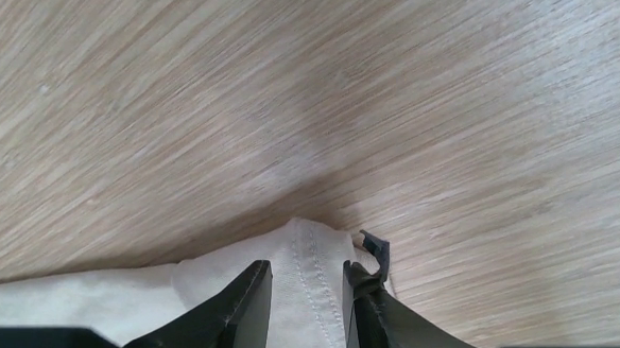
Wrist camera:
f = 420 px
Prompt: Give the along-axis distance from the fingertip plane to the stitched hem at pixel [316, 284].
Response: 0.008 m.

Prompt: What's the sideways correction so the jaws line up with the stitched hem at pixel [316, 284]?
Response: 0.004 m to the right.

